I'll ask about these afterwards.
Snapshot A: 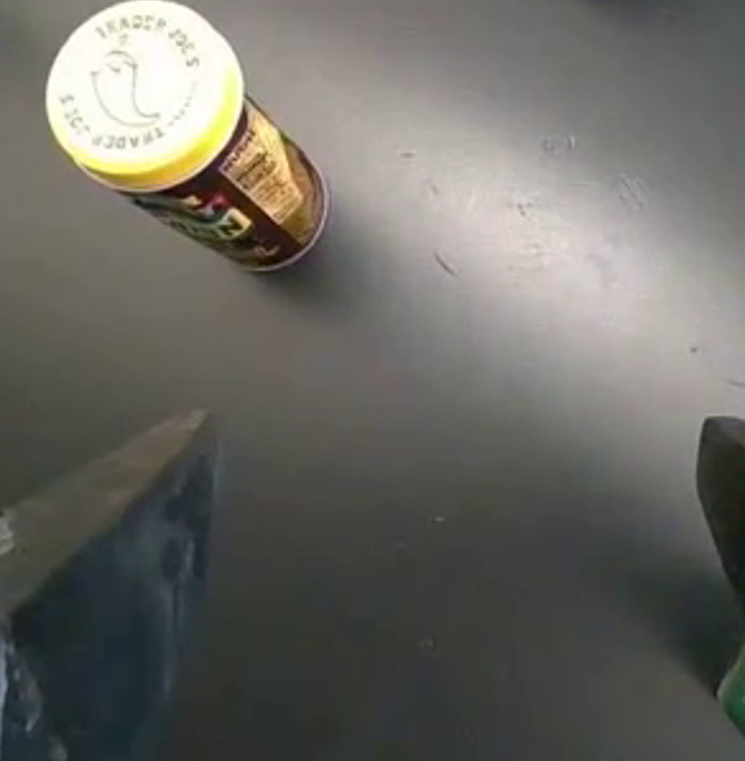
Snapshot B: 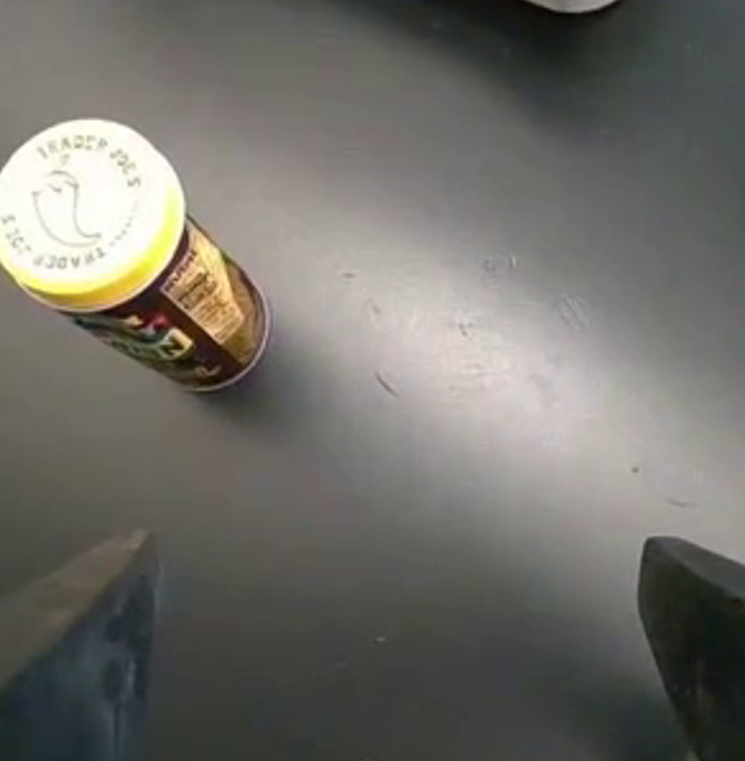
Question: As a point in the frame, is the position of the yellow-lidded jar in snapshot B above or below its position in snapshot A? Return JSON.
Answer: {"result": "below"}

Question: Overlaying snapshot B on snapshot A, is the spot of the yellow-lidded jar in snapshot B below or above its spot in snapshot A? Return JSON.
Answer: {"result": "below"}

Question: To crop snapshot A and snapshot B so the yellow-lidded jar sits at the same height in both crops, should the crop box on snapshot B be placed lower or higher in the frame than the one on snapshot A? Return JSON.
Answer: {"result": "lower"}

